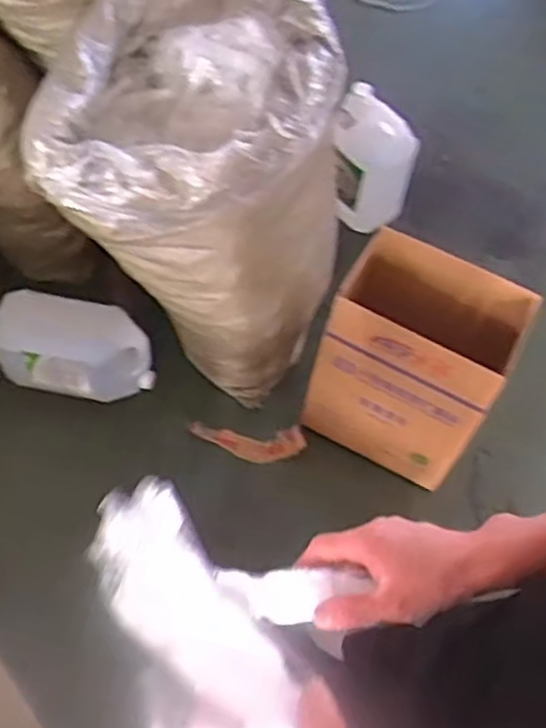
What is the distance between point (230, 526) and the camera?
1.660 meters

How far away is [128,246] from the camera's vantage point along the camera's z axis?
1.465 m

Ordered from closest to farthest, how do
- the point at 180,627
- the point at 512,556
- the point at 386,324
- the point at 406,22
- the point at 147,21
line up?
the point at 180,627
the point at 512,556
the point at 386,324
the point at 147,21
the point at 406,22

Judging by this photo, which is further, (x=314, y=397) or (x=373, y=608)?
(x=314, y=397)

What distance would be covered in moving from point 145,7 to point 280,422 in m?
0.979

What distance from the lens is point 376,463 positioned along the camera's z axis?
169.2 centimetres

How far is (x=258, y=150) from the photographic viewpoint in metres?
1.347

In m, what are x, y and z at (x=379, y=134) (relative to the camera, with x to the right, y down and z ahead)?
(0.267, -0.574, 1.917)

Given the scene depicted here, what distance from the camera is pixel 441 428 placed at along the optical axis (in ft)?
4.931

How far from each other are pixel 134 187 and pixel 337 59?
48.0cm

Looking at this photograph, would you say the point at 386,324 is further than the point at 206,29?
No

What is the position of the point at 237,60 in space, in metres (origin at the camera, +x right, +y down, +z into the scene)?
(-0.076, -0.646, 1.642)

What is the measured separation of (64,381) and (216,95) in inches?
27.92

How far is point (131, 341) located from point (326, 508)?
0.587 metres

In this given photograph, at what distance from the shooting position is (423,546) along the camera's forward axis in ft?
1.776

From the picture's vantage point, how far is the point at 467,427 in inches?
57.43

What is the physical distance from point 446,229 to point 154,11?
3.301ft

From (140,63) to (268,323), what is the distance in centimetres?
59.7

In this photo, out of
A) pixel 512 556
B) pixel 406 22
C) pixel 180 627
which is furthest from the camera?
pixel 406 22

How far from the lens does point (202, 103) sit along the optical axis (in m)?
1.631

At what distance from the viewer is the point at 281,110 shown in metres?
1.379

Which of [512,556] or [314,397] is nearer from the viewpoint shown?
[512,556]

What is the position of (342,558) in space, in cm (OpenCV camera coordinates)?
(5.4, 15.1, 55.7)
